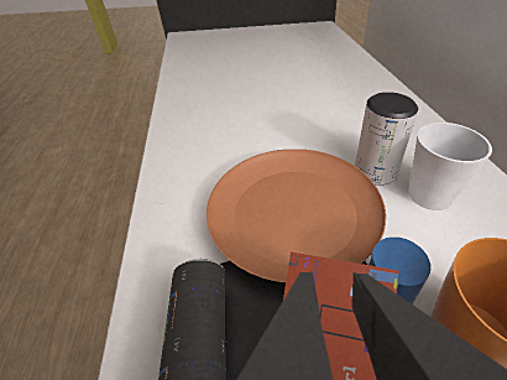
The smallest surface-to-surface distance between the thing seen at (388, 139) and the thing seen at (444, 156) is 9 mm.
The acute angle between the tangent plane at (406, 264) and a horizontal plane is 0°.
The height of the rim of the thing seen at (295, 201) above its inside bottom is 19 mm.
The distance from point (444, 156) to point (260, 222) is 275 mm.
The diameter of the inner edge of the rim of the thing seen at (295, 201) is 229 mm.
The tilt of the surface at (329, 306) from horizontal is 37°.
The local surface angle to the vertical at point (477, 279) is 6°.
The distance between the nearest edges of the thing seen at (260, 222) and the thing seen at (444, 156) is 50 mm.
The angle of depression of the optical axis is 44°.
